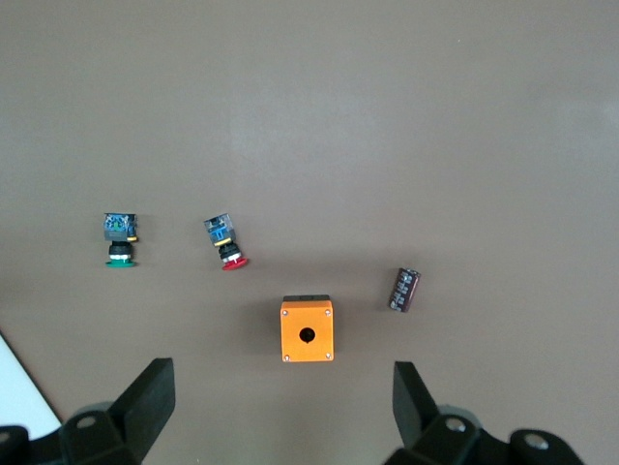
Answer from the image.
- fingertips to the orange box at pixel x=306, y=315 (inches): 14.0
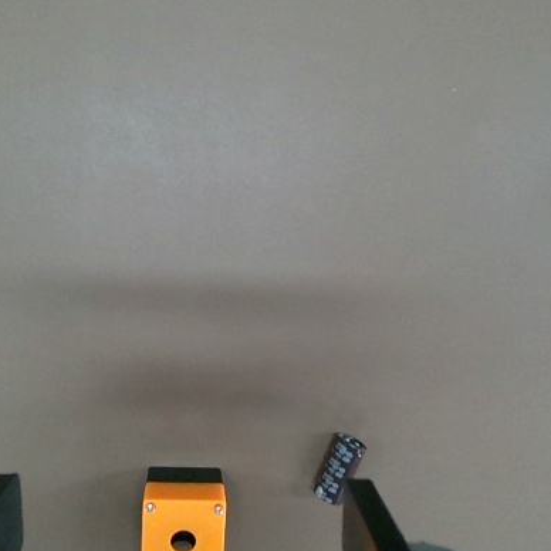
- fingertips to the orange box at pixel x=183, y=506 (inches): 13.1
